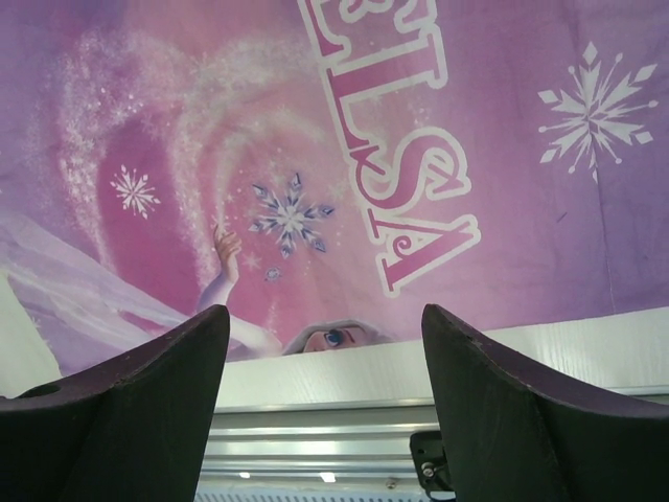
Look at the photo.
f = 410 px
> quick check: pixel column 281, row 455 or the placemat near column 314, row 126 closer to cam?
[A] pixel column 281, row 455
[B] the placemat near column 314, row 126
B
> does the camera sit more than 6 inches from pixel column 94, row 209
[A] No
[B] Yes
B
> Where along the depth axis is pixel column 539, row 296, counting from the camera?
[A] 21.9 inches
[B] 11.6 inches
B
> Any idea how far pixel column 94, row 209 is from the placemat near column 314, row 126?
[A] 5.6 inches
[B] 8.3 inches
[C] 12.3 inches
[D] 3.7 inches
B
